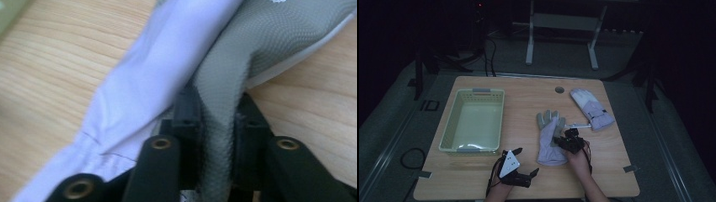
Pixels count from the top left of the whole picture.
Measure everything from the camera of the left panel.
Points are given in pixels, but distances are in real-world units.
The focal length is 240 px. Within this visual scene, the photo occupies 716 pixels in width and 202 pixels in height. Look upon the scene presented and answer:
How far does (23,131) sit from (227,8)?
0.17 metres

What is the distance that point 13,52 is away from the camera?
0.21 m

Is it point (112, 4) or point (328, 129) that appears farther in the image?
point (112, 4)

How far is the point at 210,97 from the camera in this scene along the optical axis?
8.2cm

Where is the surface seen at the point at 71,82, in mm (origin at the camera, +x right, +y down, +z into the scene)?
(-80, -14, 179)

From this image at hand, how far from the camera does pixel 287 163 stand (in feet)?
0.20

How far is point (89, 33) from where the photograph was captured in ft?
0.64

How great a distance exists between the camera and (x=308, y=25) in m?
0.09

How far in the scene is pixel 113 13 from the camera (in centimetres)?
19.6

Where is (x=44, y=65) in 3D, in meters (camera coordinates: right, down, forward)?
(-0.110, -0.029, 0.195)

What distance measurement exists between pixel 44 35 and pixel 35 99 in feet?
0.21

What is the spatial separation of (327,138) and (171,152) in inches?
3.53

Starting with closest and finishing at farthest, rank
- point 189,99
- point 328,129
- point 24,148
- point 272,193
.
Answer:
point 272,193
point 189,99
point 328,129
point 24,148

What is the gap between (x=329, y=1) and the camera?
0.297 feet

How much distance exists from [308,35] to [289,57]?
0.45 inches

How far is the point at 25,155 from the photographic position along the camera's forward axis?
0.543 ft

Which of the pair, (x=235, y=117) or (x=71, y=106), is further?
(x=71, y=106)

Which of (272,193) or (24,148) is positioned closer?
(272,193)

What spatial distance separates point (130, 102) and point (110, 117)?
0.01m

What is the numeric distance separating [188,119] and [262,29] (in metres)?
0.04

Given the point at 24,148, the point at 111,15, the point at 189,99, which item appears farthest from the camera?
the point at 111,15

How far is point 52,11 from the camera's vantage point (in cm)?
22.1

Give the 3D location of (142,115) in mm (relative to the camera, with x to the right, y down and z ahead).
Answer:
(-14, 6, 91)
